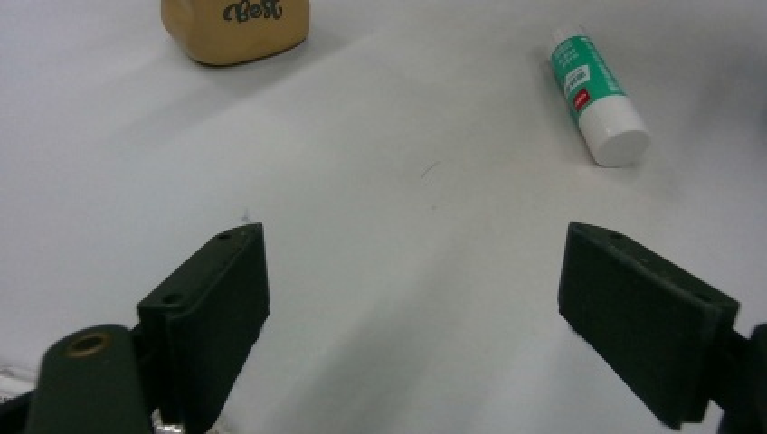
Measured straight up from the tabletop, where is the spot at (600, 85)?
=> ~2.6 cm
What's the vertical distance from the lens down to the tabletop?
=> ~14.0 cm
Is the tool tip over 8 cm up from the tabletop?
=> nope
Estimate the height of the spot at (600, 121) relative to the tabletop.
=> ~2.0 cm
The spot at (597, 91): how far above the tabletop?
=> ~2.4 cm
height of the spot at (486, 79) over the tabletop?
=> ~0.0 cm
